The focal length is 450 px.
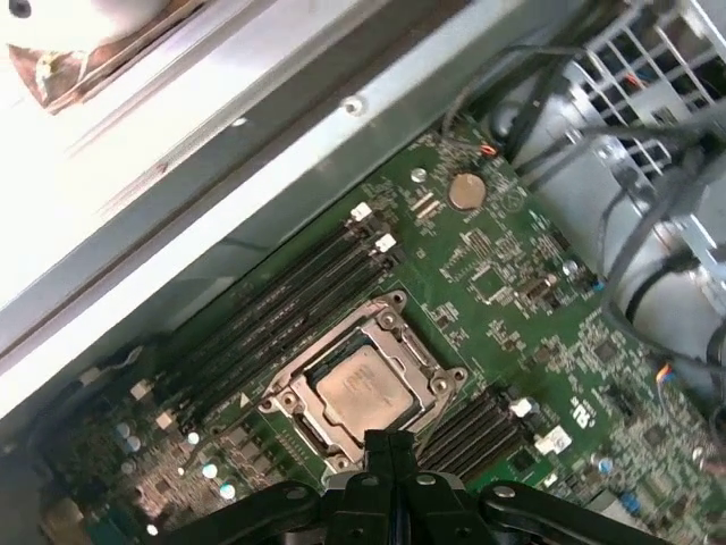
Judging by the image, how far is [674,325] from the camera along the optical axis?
0.893 feet

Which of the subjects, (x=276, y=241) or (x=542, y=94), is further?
(x=542, y=94)

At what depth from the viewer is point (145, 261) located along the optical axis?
3.93 inches

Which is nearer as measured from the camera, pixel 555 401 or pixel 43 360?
pixel 43 360

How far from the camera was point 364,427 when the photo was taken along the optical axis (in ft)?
0.804

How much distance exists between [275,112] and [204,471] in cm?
21.2

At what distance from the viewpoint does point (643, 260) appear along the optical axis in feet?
0.883

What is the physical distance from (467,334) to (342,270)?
0.261 feet

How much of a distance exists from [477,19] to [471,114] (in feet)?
0.556

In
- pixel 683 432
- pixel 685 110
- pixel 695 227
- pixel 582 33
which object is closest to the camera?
pixel 695 227

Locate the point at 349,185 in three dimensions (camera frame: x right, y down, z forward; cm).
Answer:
(-0.6, -5.0, 24.3)

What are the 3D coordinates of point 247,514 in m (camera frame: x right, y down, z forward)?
(-0.025, 0.052, 0.097)

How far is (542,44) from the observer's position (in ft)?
0.800

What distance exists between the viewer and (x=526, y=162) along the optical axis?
0.876 ft

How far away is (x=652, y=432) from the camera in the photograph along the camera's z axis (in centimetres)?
26.0

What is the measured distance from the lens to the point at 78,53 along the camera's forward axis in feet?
0.852

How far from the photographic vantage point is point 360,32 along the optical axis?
0.326ft

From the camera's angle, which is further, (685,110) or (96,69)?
(96,69)

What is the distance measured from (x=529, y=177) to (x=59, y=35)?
0.281 m

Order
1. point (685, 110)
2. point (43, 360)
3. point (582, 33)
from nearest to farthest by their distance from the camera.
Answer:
point (43, 360), point (685, 110), point (582, 33)

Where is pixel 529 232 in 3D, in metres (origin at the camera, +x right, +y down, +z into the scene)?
(0.096, -0.026, 0.255)

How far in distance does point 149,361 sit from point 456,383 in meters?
0.171

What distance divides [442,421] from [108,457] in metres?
0.188
